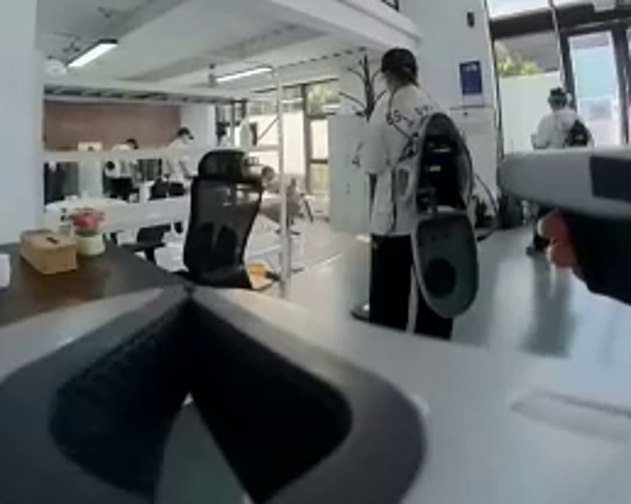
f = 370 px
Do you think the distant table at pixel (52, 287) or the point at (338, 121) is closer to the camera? The nearer one is the distant table at pixel (52, 287).
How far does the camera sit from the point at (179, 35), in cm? Roughly 348.1 cm.
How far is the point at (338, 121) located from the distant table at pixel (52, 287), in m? The distance is about 5.125 m.
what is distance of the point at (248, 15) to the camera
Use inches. Somewhere near 128.6 in.
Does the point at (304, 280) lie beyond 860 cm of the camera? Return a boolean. false
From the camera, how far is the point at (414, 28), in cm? About 468.0 cm from the camera.
